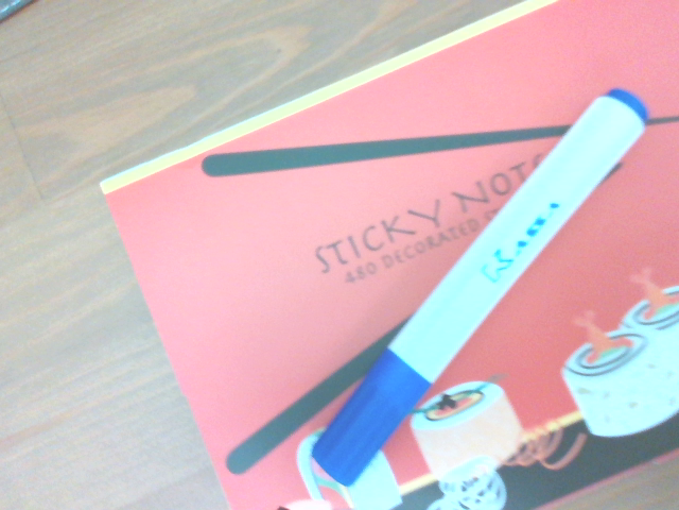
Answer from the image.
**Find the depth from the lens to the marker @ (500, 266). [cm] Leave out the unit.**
17.2

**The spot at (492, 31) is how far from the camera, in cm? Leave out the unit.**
19.3

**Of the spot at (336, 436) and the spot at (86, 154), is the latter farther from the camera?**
yep

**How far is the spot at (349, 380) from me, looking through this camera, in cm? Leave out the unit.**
18.4

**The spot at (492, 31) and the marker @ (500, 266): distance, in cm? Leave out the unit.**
7.2

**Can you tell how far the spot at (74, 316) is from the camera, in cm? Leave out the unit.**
19.3

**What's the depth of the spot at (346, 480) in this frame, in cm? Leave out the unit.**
17.2

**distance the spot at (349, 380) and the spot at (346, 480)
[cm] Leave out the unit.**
2.7

